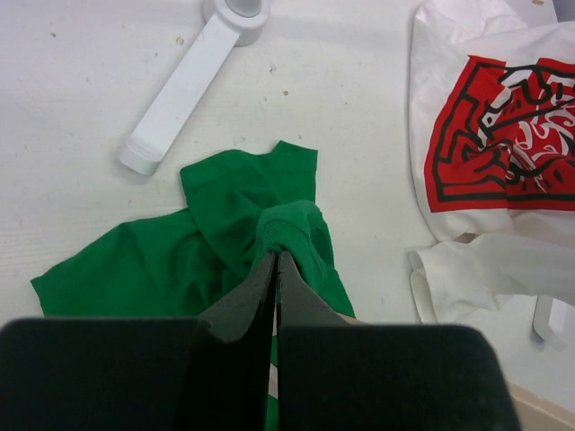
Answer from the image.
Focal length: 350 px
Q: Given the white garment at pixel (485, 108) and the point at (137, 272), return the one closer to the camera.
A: point at (137, 272)
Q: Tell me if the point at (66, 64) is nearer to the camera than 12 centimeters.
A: no
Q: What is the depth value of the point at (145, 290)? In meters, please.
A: 0.264
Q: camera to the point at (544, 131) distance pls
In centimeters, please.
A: 39.1
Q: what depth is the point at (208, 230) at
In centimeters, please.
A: 28.9
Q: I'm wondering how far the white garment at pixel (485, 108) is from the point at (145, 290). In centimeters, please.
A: 42.8
